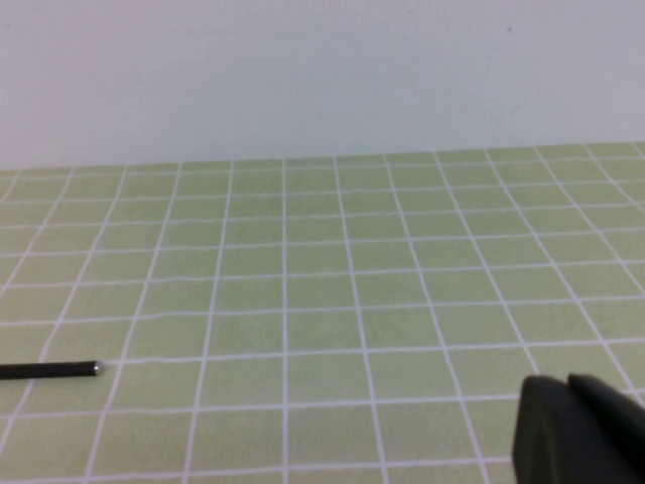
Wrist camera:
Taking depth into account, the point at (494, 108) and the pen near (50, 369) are 16.5 in apart.
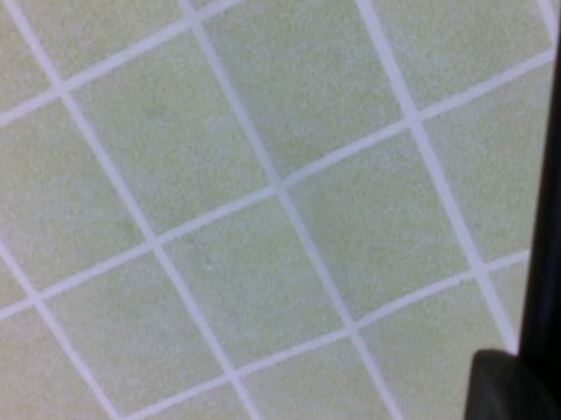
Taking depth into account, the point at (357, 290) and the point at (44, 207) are 3.6 in apart.
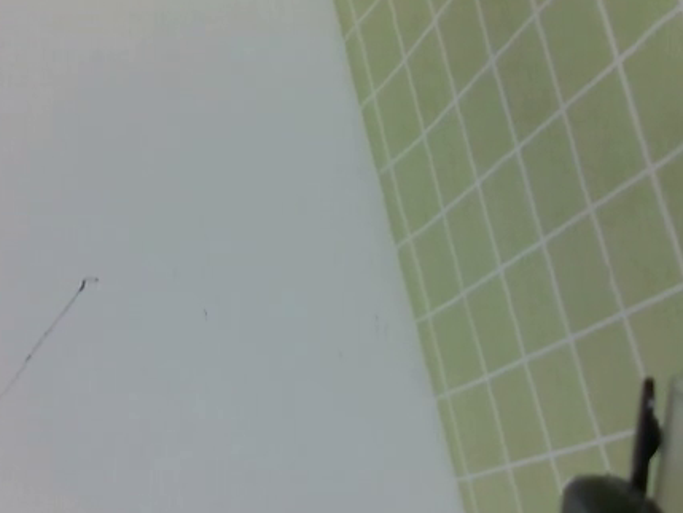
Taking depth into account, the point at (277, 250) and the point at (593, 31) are 9.1 in apart.
